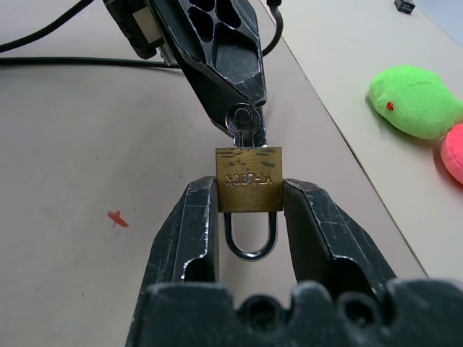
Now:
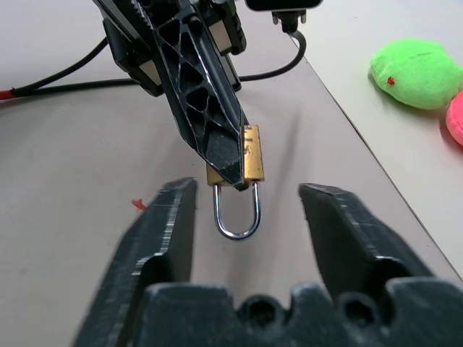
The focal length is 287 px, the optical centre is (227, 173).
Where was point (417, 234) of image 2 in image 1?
[410, 269]
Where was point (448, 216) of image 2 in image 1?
[441, 251]
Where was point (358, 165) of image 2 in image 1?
[353, 191]
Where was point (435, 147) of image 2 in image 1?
[429, 178]
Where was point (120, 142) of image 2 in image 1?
[101, 144]
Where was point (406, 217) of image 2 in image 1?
[400, 250]
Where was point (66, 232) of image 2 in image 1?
[28, 243]
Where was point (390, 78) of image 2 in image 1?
[389, 103]
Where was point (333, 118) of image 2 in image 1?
[329, 138]
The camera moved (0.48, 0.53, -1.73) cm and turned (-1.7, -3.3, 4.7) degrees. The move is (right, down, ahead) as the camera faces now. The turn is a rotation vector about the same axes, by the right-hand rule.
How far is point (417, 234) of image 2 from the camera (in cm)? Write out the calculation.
Match in image 1: (410, 269)
Lens distortion: small
Corrected for the turn = (410, 269) rotated by (1.7, 3.3, -4.7) degrees = (440, 247)
Shift in x = 440 - 417 = 23 px
Pixels from centre = 440 - 227 = 213 px
Depth = (focal length · move right - pixels from centre · move ahead) / shift = (287 · 0.48 - 213 · (-1.73)) / 23 = (137.76 - (-368.49)) / 23 = 506.25 / 23 = 22.0 cm
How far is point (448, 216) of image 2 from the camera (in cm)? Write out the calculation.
Match in image 1: (441, 251)
Lens distortion: small
Corrected for the turn = (441, 251) rotated by (1.7, 3.3, -4.7) degrees = (472, 226)
Shift in x = 472 - 448 = 24 px
Pixels from centre = 472 - 227 = 245 px
Depth = (focal length · move right - pixels from centre · move ahead) / shift = (287 · 0.48 - 245 · (-1.73)) / 24 = (137.76 - (-423.85)) / 24 = 561.61 / 24 = 23.4 cm
